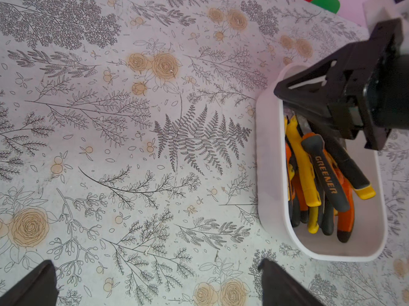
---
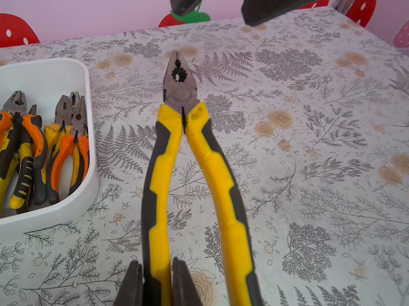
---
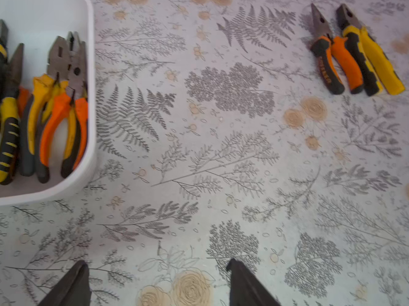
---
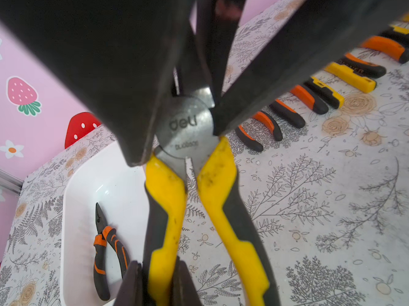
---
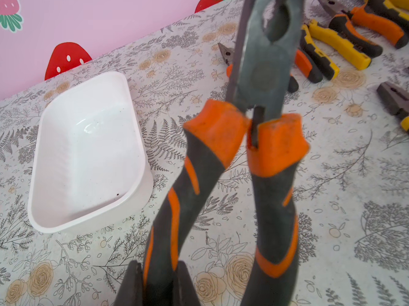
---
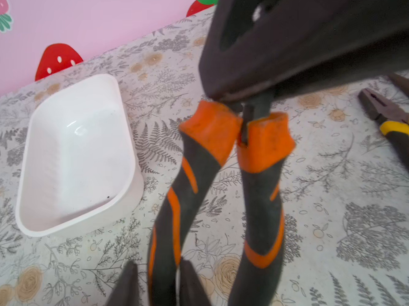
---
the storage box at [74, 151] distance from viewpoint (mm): 318
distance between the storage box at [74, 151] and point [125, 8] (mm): 343
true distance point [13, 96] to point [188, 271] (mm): 624
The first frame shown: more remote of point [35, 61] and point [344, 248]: point [344, 248]
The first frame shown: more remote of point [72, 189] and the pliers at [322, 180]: pliers at [322, 180]
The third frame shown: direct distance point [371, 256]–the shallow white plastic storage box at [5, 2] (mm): 518
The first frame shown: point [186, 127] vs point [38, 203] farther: point [186, 127]
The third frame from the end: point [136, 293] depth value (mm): 63
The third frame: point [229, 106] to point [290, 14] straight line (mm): 229
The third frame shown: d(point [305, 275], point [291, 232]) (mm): 42
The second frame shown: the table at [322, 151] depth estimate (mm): 352
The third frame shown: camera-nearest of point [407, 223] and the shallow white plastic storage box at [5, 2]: shallow white plastic storage box at [5, 2]
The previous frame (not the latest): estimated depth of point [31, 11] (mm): 387
